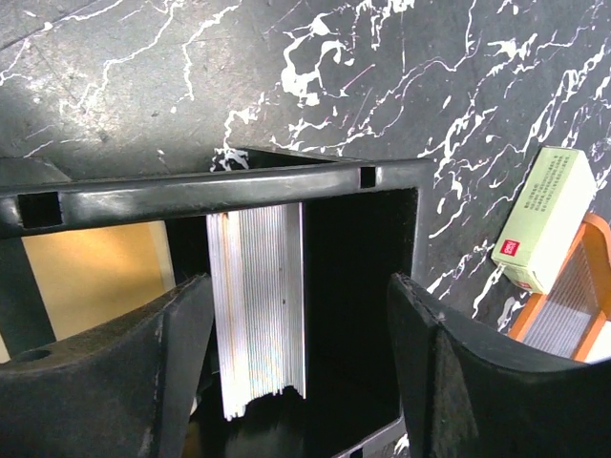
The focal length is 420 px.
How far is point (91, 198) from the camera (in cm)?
8.7
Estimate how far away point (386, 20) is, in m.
0.224
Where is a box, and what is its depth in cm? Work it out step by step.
Pixel: (548, 210)
Edges: (515, 284), (576, 150)
Apparent span = √((576 - 515)² + (284 - 150)²) = 147 px
True span ≈ 12.1 cm
Depth = focal length × true span / apparent span = 420 × 12.1 / 147 = 34.6 cm
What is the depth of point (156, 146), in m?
0.167
